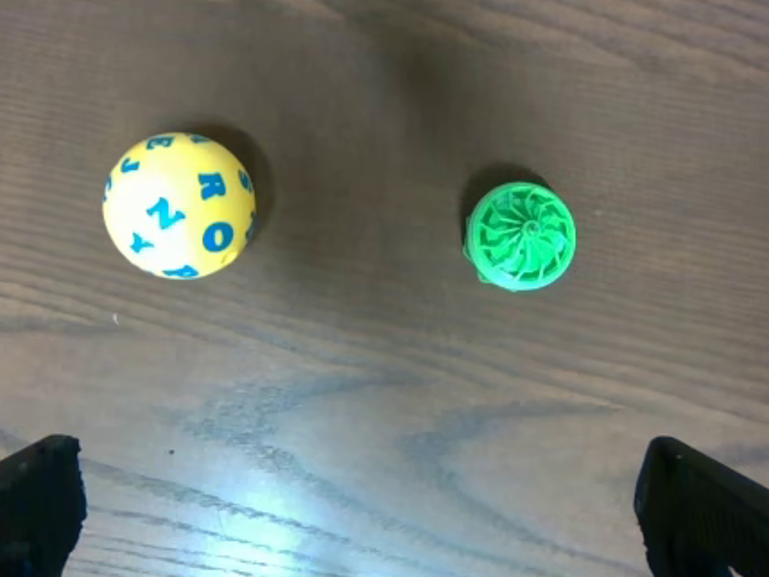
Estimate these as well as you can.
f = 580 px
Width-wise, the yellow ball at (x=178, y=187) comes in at 6.3 cm.
